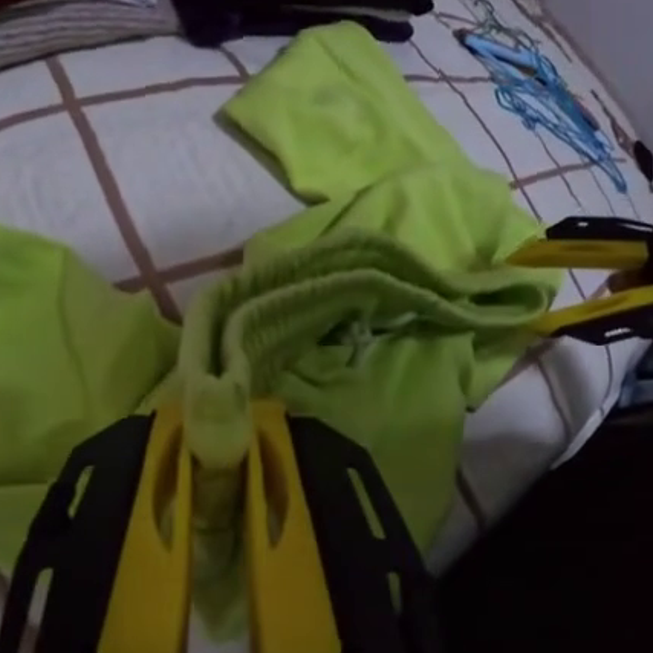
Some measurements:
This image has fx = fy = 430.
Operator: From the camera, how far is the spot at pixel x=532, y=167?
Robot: About 64.9cm.
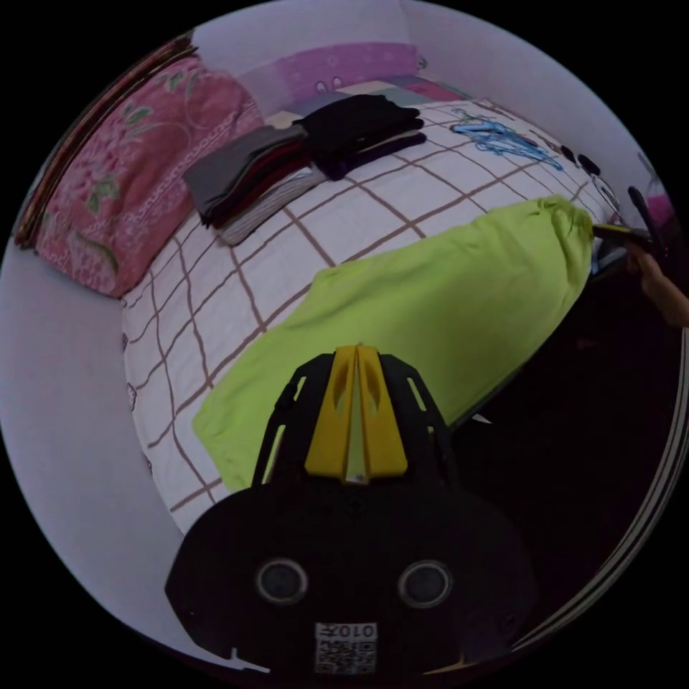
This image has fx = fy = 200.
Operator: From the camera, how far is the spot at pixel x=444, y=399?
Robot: About 28.8cm.
